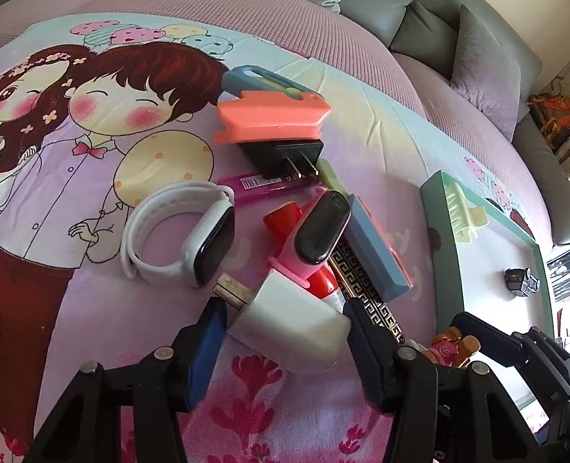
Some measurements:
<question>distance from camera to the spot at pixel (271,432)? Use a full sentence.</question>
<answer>Relative to the camera, the spot at pixel (271,432) sits at a depth of 10.2 cm.</answer>
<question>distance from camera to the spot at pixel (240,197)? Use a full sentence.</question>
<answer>Relative to the camera, the spot at pixel (240,197) sits at a depth of 15.1 cm.</answer>
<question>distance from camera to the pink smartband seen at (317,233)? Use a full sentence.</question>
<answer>Relative to the camera, the pink smartband seen at (317,233) sits at a depth of 11.2 cm.</answer>
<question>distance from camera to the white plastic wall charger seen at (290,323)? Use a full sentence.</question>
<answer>Relative to the camera, the white plastic wall charger seen at (290,323) sits at a depth of 9.5 cm.</answer>
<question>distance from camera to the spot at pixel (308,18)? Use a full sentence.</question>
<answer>Relative to the camera, the spot at pixel (308,18) sits at a depth of 40.8 cm.</answer>
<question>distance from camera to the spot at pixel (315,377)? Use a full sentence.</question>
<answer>Relative to the camera, the spot at pixel (315,377) sits at a depth of 12.4 cm.</answer>
